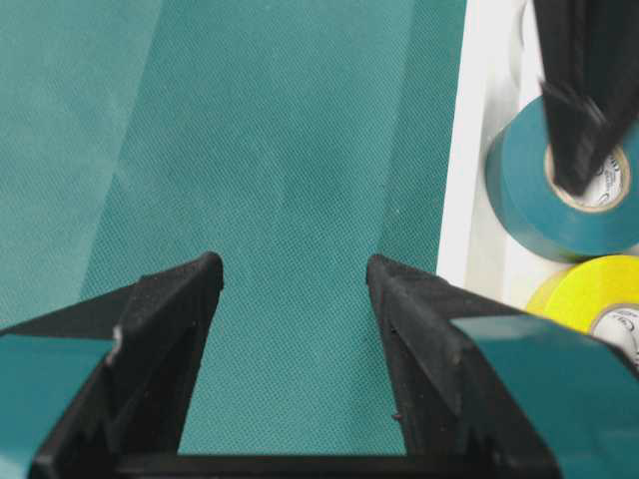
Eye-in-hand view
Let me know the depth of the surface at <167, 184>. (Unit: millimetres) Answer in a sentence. The image puts the surface at <167, 184> at a depth of 260mm.
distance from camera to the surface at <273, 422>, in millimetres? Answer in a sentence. The distance from the camera to the surface at <273, 422> is 244mm.
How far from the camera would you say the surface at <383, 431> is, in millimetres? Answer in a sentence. The estimated depth of the surface at <383, 431> from the camera is 248mm.
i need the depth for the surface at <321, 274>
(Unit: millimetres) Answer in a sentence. From the lens, the surface at <321, 274> is about 260mm away.
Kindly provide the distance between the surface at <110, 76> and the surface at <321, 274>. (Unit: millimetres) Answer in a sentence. Going straight from the surface at <110, 76> to the surface at <321, 274> covers 120mm.
